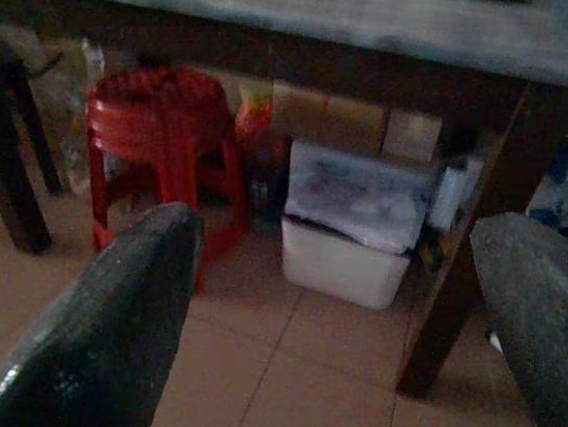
Camera distance of the spot at pixel (278, 108)? The spot at pixel (278, 108) lies at roughly 110.6 centimetres from the camera.
Between the spot at pixel (306, 134) and the spot at pixel (278, 108), how far is it? The straight-line distance between the spot at pixel (278, 108) and the spot at pixel (306, 134) is 10.0 centimetres.
For this image, determine the depth of the spot at pixel (306, 134). From where the picture was taken, the spot at pixel (306, 134) is about 111.9 centimetres away.
Range to the spot at pixel (248, 319)? The z-distance from the camera to the spot at pixel (248, 319) is 102.2 centimetres.
